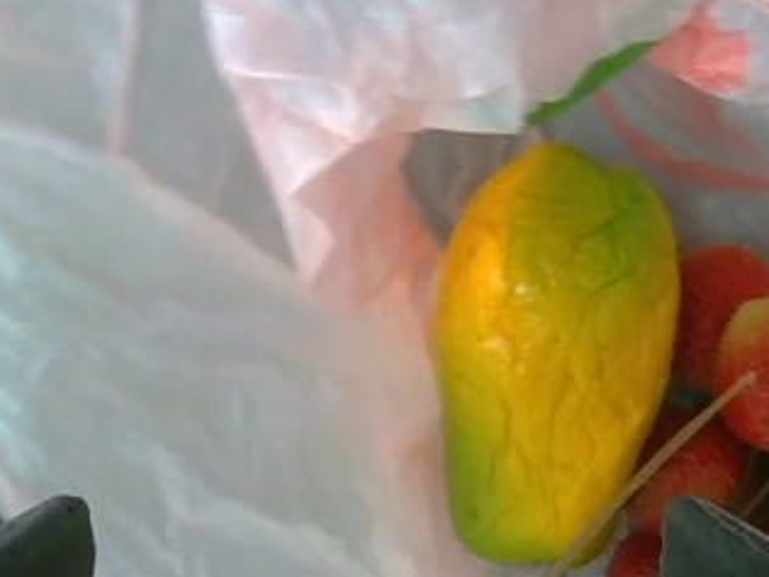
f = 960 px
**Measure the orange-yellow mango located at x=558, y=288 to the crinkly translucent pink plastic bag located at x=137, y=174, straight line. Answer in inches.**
3.9 inches.

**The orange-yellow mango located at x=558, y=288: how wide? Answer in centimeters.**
5.9 centimeters.

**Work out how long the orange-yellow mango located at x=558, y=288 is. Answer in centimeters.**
10.5 centimeters.

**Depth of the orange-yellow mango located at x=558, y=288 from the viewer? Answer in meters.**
0.228 meters.

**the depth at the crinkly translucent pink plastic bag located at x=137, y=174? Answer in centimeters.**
20.3 centimeters.

